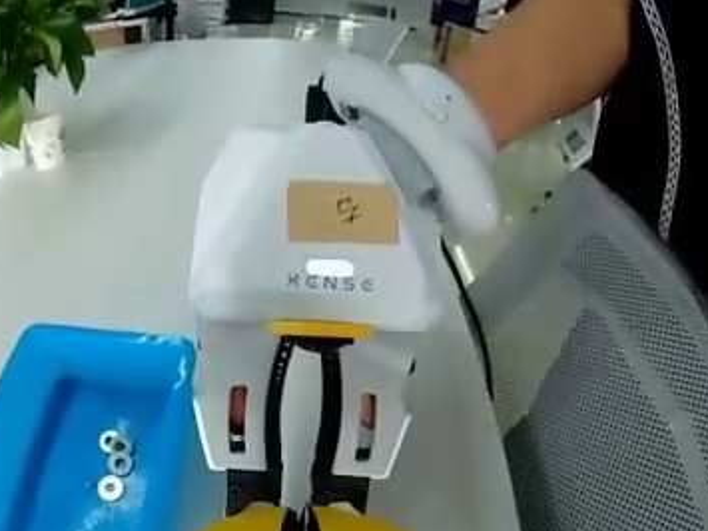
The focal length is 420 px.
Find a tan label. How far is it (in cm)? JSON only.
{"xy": [357, 214], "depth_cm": 9.4}
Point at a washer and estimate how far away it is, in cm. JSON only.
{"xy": [110, 486], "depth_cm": 22.0}
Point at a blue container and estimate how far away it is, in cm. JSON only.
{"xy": [30, 530], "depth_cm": 19.1}
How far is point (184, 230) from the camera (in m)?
0.409
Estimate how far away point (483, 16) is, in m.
4.125
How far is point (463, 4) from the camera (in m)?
4.173
